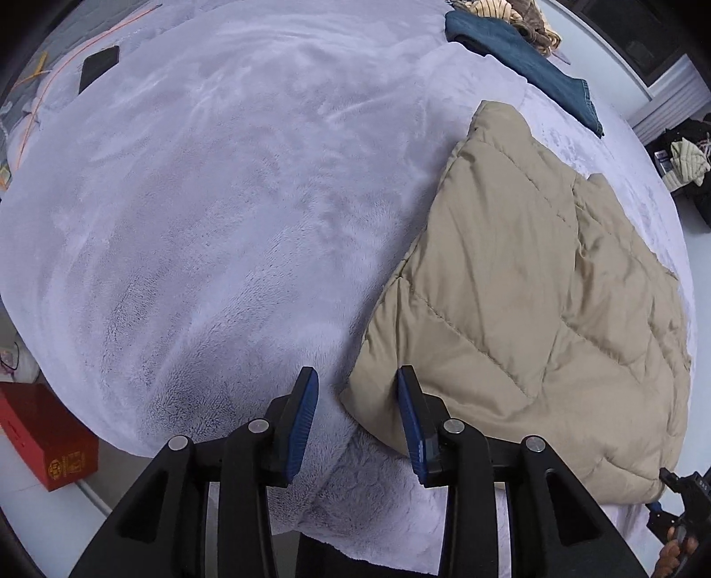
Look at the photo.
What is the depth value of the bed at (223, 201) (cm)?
Around 15.1 cm.
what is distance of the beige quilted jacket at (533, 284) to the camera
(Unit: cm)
Looks like 13.1 cm.
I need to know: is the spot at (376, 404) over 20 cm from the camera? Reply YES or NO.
NO
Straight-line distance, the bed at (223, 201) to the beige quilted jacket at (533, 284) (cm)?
About 19.2 cm, straight-line.
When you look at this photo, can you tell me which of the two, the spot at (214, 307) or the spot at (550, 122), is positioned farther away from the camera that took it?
The spot at (550, 122).
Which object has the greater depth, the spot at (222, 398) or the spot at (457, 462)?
Farther: the spot at (222, 398)
